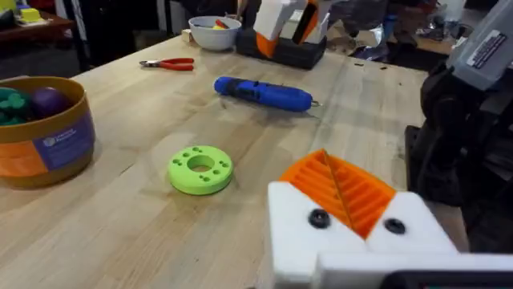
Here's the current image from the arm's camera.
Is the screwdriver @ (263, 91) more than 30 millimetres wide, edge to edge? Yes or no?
yes

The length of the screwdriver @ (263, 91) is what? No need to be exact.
208 millimetres

